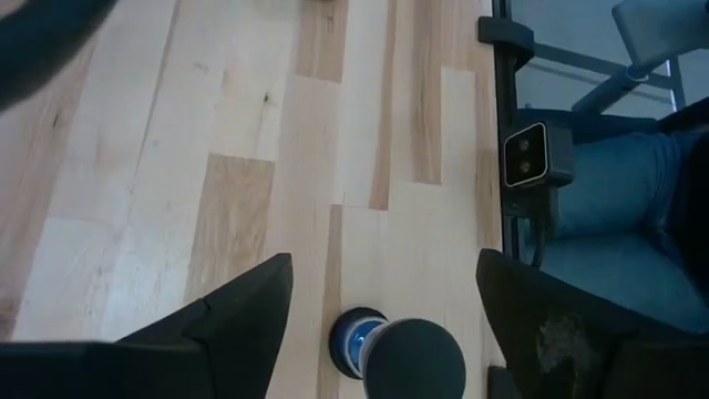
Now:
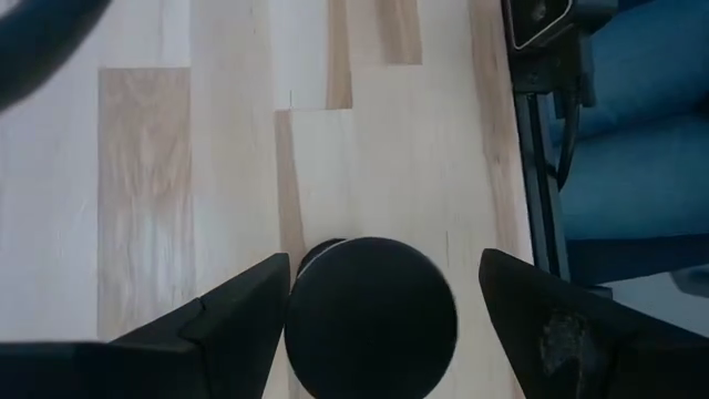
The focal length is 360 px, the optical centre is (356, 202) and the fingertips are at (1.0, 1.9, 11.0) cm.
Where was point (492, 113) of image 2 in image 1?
[485, 227]
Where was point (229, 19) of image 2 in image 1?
[309, 132]
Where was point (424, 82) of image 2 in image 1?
[440, 198]
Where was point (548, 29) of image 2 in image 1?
[530, 181]
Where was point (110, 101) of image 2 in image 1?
[213, 178]
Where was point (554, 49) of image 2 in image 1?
[532, 192]
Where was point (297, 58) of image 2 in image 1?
[353, 168]
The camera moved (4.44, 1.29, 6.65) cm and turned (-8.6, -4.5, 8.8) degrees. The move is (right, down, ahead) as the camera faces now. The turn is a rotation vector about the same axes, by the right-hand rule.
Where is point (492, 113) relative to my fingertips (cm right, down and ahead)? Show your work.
In image 1: (485, 227)
Lens distortion: small
Corrected for the turn = (485, 227) rotated by (8.6, 4.5, -8.8) degrees = (517, 150)
Shift in y = 150 - 113 = 37 px
Pixels from centre = 150 - 202 = -52 px
Depth = (focal length * move down - pixels from centre * move ahead) / shift = (360 * 1.29 - (-52) * 6.65) / 37 = (464.4 - (-345.8)) / 37 = 810.2 / 37 = 21.9 cm
Right of the camera = (x - centre x) * depth / focal length = (492 - 356) * 21.9 / 360 = 8.3 cm
Down from the camera = (y - centre y) * depth / focal length = (113 - 202) * 21.9 / 360 = -5.4 cm
From the fingertips = (right, down, depth) - fingertips = (8.3, -5.4, 21.9) - (1.0, 1.9, 11.0) = (7.3, -7.3, 10.9) cm
Would the fingertips close on that exact spot? no
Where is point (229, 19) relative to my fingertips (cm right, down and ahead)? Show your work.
In image 1: (309, 132)
Lens distortion: small
Corrected for the turn = (309, 132) rotated by (8.6, 4.5, -8.8) degrees = (321, 81)
Shift in x = 321 - 229 = 92 px
Pixels from centre = 321 - 356 = -35 px
Depth = (focal length * move right - pixels from centre * move ahead) / shift = (360 * 4.44 - (-35) * 6.65) / 92 = (1598.4 - (-232.75)) / 92 = 1831.15 / 92 = 19.9 cm
Right of the camera = (x - centre x) * depth / focal length = (229 - 356) * 19.9 / 360 = -7.0 cm
Down from the camera = (y - centre y) * depth / focal length = (19 - 202) * 19.9 / 360 = -10.1 cm
From the fingertips = (right, down, depth) - fingertips = (-7.0, -10.1, 19.9) - (1.0, 1.9, 11.0) = (-8.0, -12.0, 8.9) cm
Would the fingertips close on that exact spot? no
